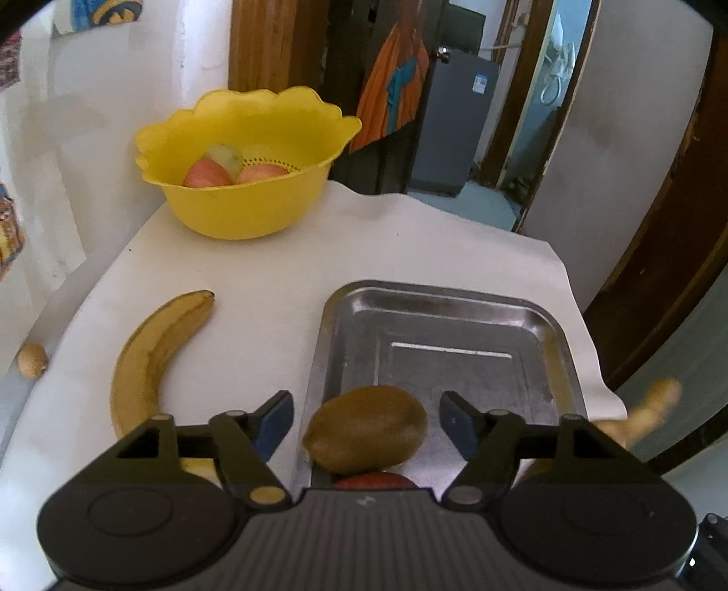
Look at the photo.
- far object the surface at [568, 144] vs the surface at [631, 301]: The surface at [568, 144].
- closer to camera (the surface at [580, 180] vs the surface at [342, 222]): The surface at [342, 222].
- the surface at [496, 365] range from camera: 24.9cm.
